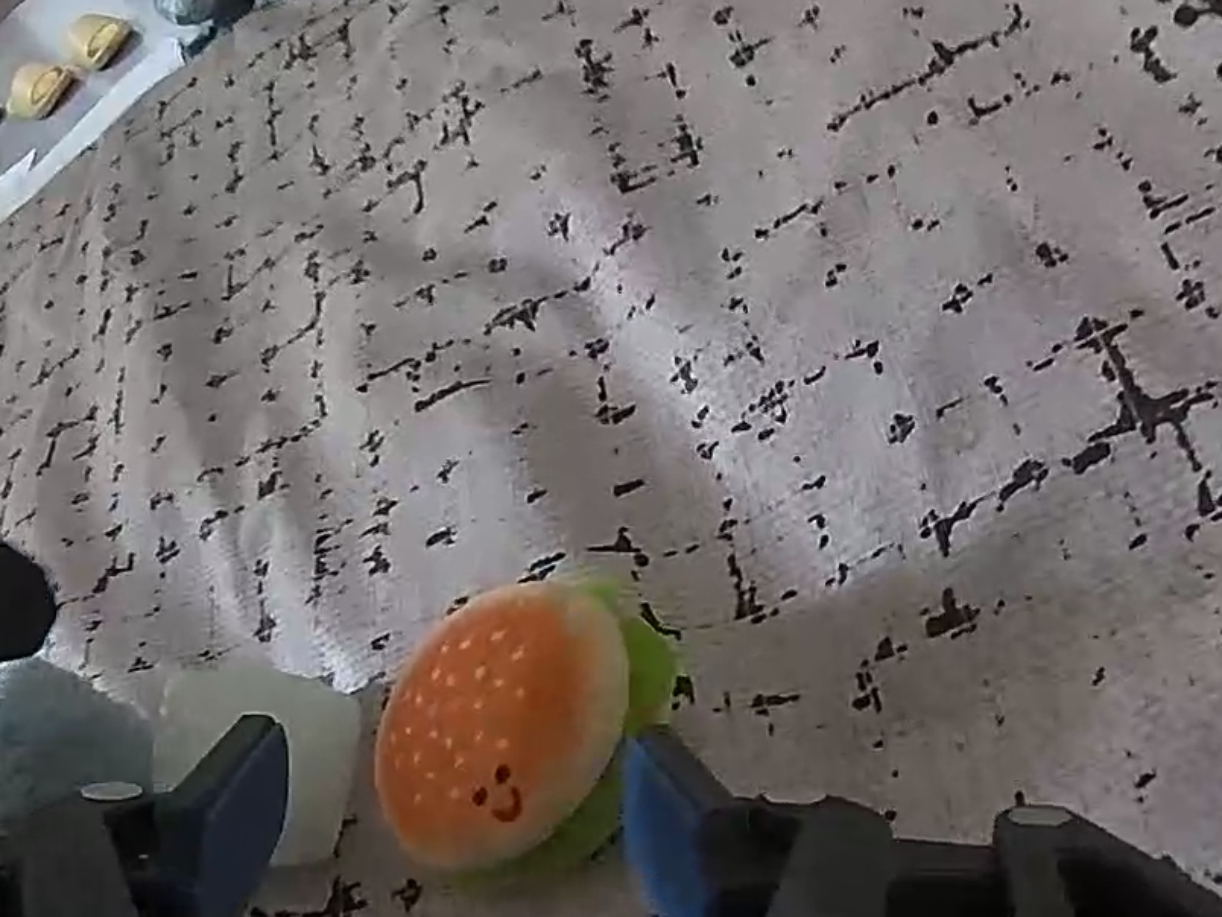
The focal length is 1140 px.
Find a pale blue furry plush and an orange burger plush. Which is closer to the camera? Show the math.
Pale blue furry plush: at (35, 732), depth ≈ 22.5 cm
Orange burger plush: at (506, 742), depth ≈ 18.5 cm
Depths: 18.5 < 22.5
Closer: orange burger plush
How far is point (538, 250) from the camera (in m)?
0.286
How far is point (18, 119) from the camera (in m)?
2.044
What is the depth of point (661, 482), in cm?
23.2
